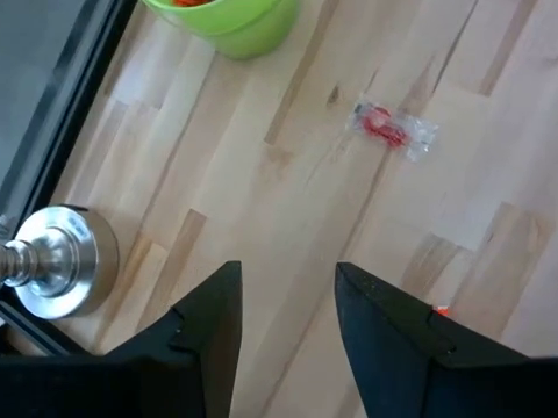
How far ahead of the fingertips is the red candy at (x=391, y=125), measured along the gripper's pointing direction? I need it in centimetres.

About 25.9 cm.

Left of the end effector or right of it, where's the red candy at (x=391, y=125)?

Right.

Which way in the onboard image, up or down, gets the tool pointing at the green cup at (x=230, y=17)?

Up.

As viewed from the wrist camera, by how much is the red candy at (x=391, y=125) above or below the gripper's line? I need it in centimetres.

1.2 cm up.

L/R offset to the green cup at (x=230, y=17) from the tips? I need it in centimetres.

3.1 cm left.

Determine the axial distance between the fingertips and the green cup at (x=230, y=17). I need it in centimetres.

About 24.5 cm.

